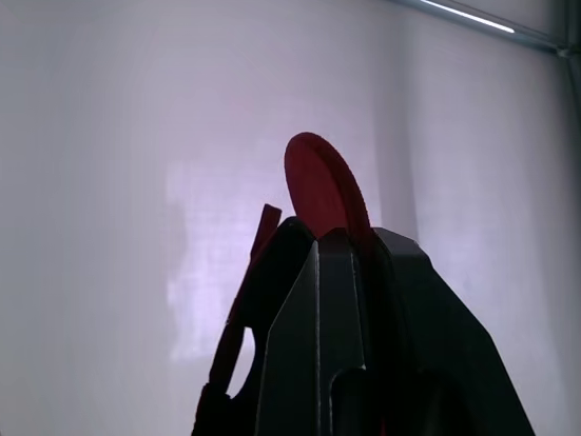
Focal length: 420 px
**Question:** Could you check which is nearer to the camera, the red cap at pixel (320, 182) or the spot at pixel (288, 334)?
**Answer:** spot at pixel (288, 334)

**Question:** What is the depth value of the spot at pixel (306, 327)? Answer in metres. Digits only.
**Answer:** 0.066

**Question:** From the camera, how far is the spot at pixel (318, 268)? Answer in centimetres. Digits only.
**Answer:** 7.7

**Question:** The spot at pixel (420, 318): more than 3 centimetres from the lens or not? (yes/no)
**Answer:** Yes

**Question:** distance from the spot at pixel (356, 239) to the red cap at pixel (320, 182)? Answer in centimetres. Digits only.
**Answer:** 2.3

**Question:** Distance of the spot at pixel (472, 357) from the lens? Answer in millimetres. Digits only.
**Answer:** 61

